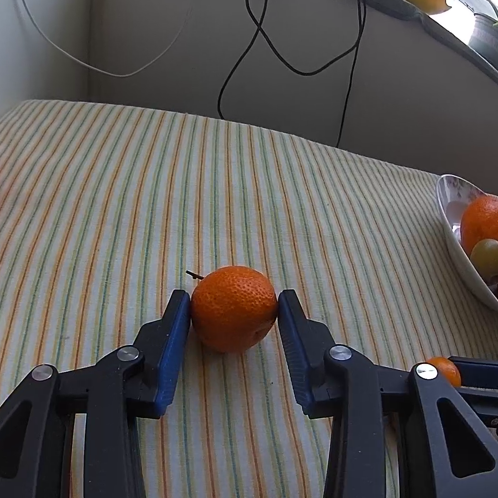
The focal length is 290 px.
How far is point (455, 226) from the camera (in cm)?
21.8
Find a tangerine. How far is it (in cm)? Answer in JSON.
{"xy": [233, 314], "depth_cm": 10.6}
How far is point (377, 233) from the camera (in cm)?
19.7
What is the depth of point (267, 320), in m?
0.11
